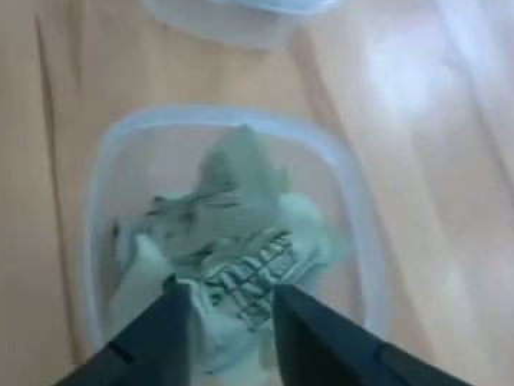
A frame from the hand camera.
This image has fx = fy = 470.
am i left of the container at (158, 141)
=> No.
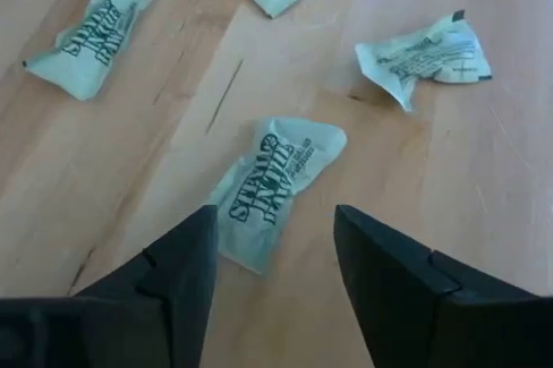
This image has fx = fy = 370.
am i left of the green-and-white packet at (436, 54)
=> Yes.
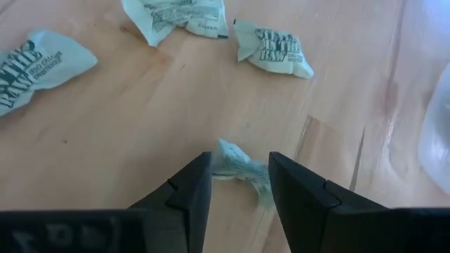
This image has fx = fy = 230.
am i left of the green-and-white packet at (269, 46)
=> Yes.
